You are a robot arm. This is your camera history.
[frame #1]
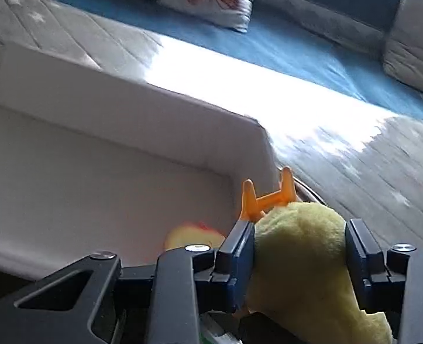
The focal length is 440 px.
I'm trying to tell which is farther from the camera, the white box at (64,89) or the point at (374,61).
The point at (374,61).
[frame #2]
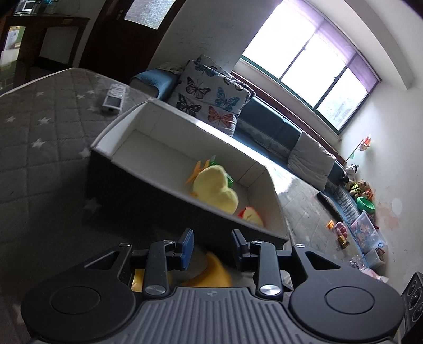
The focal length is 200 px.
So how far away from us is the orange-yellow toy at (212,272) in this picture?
0.186 m.
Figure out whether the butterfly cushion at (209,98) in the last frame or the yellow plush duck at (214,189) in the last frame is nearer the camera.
The yellow plush duck.
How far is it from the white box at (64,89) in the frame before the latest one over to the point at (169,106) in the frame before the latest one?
0.093 m.
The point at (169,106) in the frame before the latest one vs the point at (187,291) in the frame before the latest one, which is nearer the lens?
The point at (187,291) in the frame before the latest one.
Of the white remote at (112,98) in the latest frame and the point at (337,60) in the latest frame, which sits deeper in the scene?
The point at (337,60) in the latest frame.
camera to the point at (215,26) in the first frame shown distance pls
1.504 m.
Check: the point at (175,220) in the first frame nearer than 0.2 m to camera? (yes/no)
No.
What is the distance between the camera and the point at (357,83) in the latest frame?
2.126 m.
